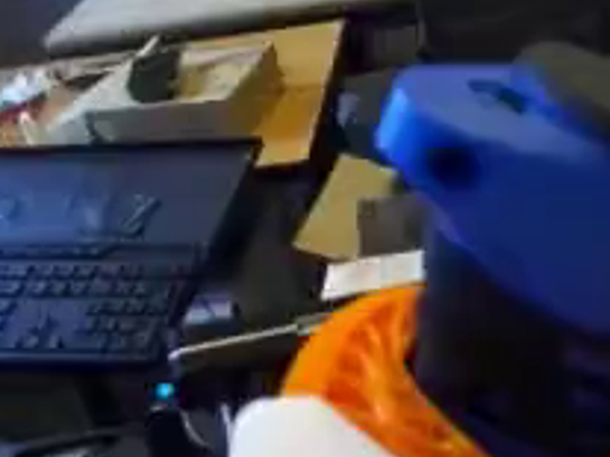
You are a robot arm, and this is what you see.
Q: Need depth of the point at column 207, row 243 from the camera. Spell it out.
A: One thousand five millimetres
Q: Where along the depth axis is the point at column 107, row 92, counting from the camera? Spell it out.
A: One thousand five hundred fifty-two millimetres
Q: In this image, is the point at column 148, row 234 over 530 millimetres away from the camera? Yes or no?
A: Yes
